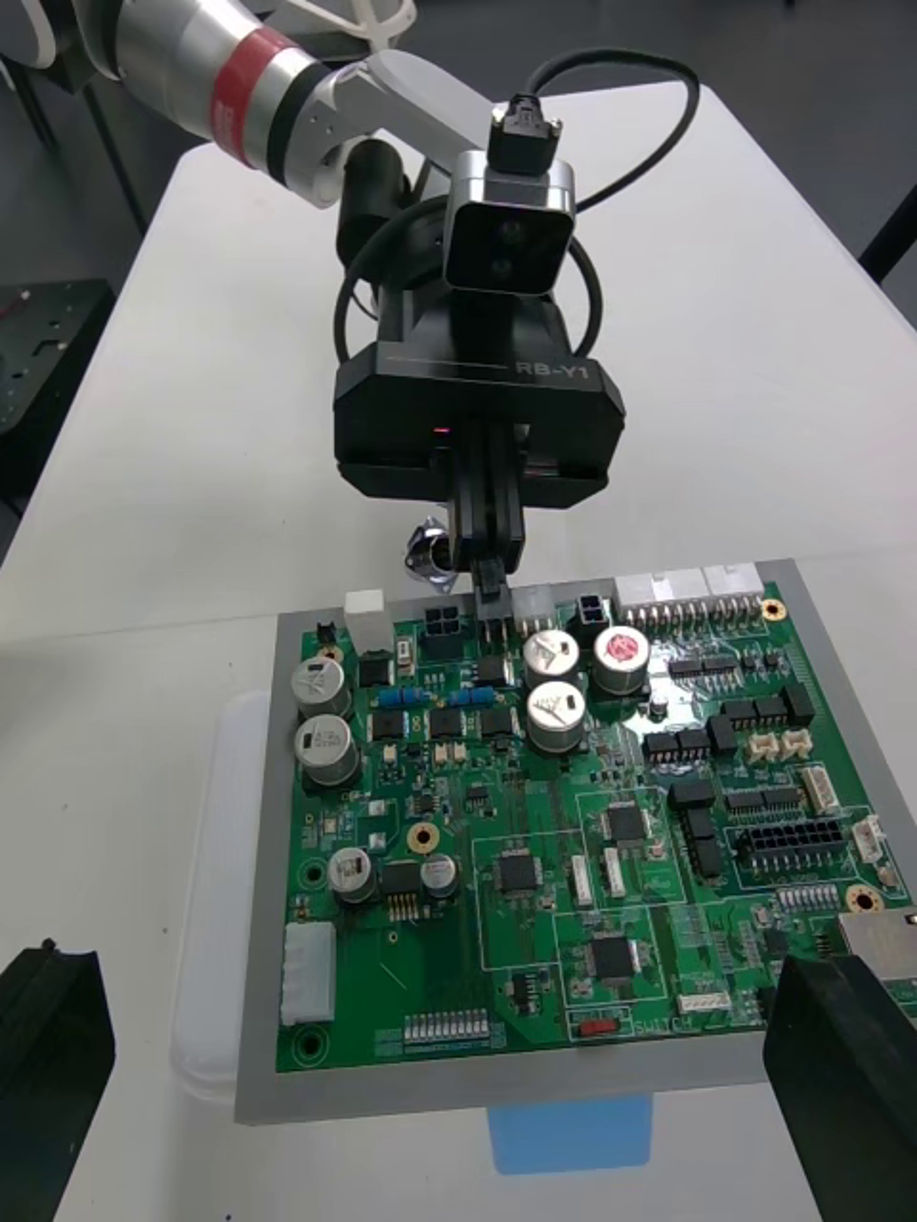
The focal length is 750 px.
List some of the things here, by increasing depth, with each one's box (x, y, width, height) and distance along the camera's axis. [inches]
gray flat tray: [235, 559, 682, 566], 7.3 in
green circuit board: [277, 584, 634, 489], 8.3 in
blue sticky note: [487, 1096, 166, 78], 8.5 in

